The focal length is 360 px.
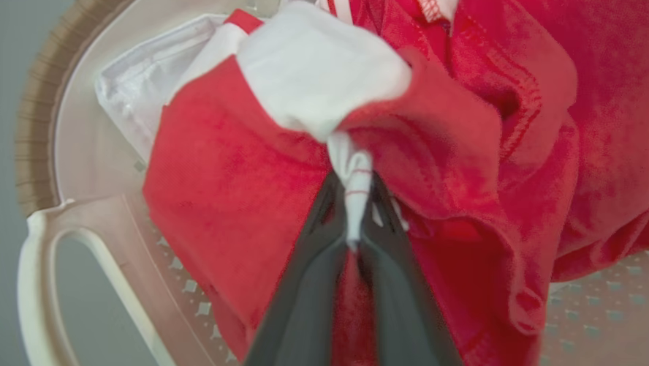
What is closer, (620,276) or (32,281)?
(32,281)

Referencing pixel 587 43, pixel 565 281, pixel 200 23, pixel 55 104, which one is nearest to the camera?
pixel 587 43

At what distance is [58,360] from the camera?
111mm

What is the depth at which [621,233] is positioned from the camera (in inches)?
6.35

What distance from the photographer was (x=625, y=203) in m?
0.13

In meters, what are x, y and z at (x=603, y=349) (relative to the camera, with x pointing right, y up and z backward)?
(0.121, -0.072, -0.148)

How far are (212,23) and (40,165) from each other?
0.295ft

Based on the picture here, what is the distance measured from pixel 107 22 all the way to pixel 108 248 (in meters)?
0.09

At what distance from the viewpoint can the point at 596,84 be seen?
0.12 metres

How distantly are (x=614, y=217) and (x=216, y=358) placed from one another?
0.18 metres

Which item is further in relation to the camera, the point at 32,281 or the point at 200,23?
the point at 200,23

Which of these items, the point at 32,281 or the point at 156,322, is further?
the point at 156,322

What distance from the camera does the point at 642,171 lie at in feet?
0.40

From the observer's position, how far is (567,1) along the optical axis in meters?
0.11

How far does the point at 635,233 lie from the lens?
156 millimetres

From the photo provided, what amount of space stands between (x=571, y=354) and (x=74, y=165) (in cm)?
22.8

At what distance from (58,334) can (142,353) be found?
207 millimetres

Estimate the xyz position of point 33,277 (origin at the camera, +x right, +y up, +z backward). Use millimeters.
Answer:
(-94, -30, -118)

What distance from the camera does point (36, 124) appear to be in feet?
0.43

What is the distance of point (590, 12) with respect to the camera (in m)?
0.11

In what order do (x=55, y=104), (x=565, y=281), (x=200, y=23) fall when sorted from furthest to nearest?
(x=565, y=281)
(x=200, y=23)
(x=55, y=104)

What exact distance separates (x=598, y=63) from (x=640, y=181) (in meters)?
0.05

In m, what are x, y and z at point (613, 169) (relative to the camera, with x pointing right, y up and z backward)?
(0.108, 0.005, -0.125)
